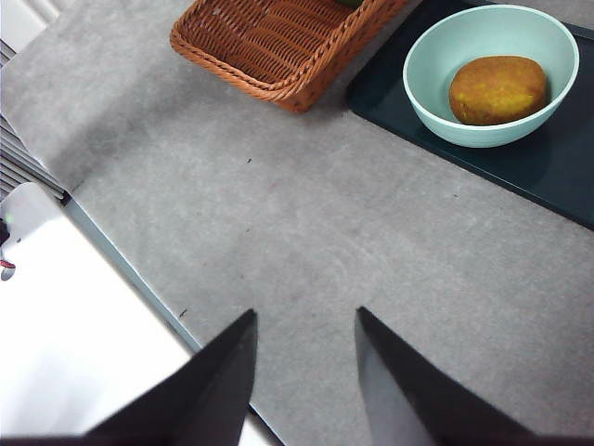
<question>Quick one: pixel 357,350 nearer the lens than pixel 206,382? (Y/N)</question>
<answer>N</answer>
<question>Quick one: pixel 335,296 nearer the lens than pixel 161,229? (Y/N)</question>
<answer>Y</answer>
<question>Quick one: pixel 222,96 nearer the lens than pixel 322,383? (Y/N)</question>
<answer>N</answer>
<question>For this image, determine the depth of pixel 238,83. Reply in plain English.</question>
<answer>About 0.378 metres from the camera.</answer>
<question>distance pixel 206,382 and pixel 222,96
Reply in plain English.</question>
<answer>The distance is about 0.426 metres.</answer>
